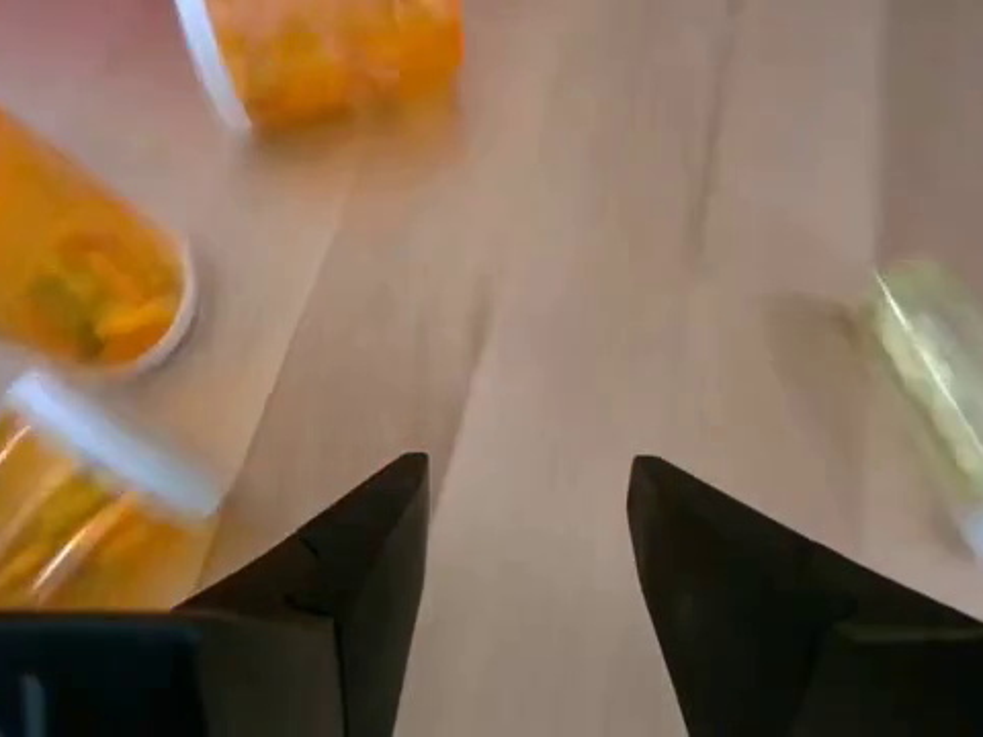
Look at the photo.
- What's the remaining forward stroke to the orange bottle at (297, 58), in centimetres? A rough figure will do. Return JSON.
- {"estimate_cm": 9}
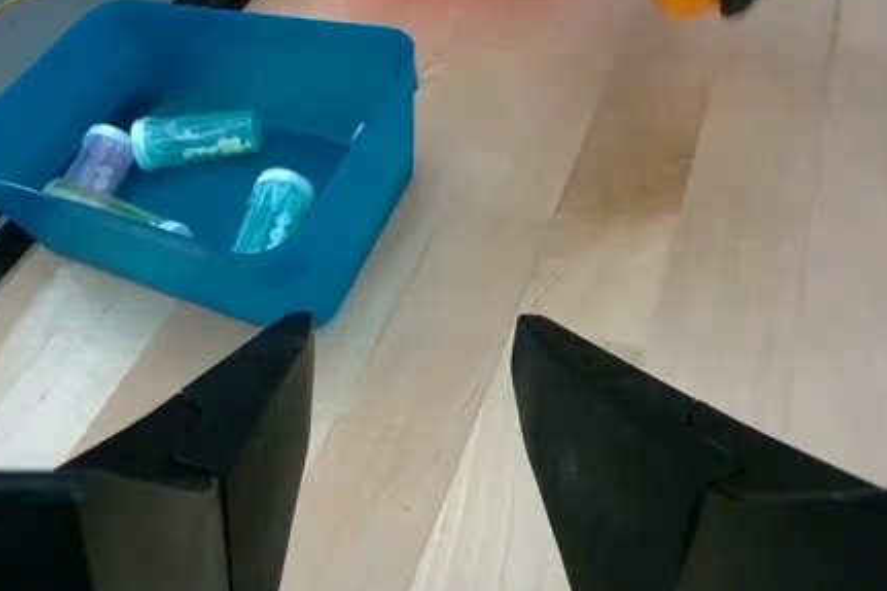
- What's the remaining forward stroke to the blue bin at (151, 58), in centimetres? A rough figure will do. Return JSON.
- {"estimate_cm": 28}
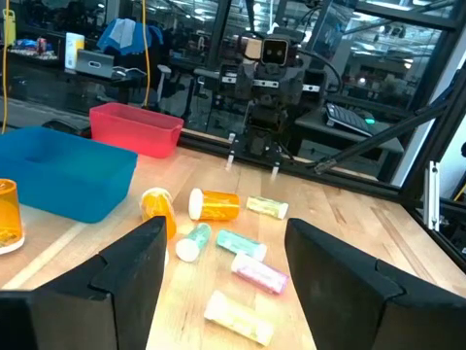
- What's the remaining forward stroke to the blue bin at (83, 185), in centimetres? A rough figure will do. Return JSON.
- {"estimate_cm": 26}
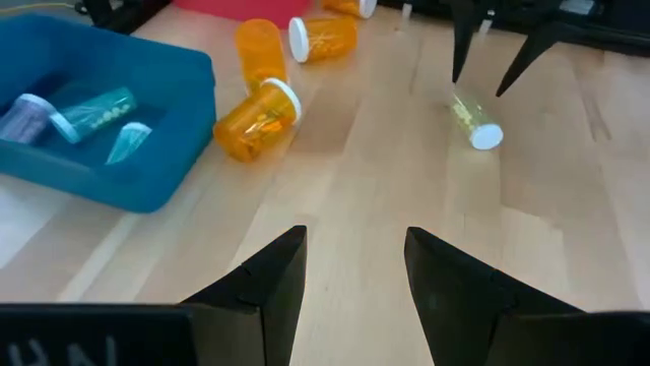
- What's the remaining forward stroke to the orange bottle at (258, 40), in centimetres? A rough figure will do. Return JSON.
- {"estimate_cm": 21}
